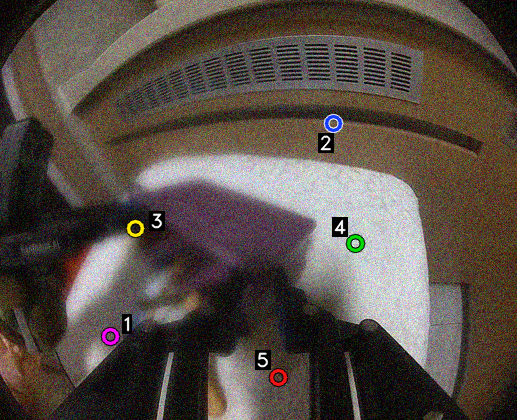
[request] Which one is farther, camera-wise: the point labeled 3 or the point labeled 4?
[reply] The point labeled 4
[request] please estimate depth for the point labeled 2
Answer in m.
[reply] Roughly 0.251 m
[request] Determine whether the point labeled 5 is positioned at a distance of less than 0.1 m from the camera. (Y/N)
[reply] N
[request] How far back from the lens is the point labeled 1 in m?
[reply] Roughly 0.195 m
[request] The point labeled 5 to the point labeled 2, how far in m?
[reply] Roughly 0.325 m
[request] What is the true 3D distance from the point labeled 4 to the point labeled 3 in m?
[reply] Roughly 0.233 m
